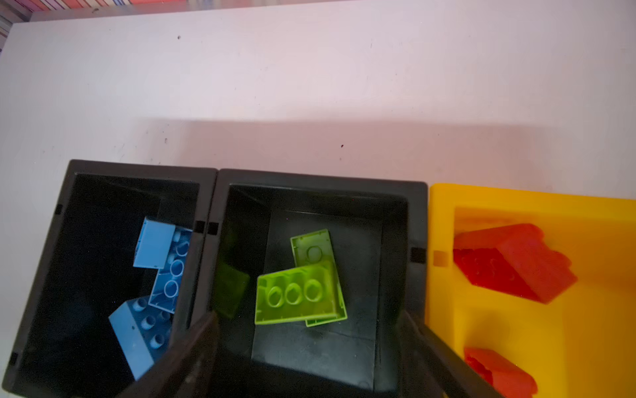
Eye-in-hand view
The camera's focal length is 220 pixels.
What distance along the pointing axis separates the jaws from the yellow container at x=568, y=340 (millimeters)? Digits only.
29
So if I just push forward from here, do I pass within 20 millimetres of the lime green lego at x=296, y=295? Write 1 for yes and 0 for no.
0
Should the jaws be shifted right to match up with the blue brick at x=140, y=322? Write 1 for yes and 0 for no.
0
what's the side-to-side gap from the fingers to the yellow container
Measure in millimeters.
right 176
Robot self-check: advance 30 millimetres in gripper direction; still short of the lime green lego at x=296, y=295? Write 1 for yes and 0 for no.
1
Compute the distance along the gripper's forward axis from the finger tips to the blue brick at x=140, y=322. Measure in millimeters. Digits only.
58
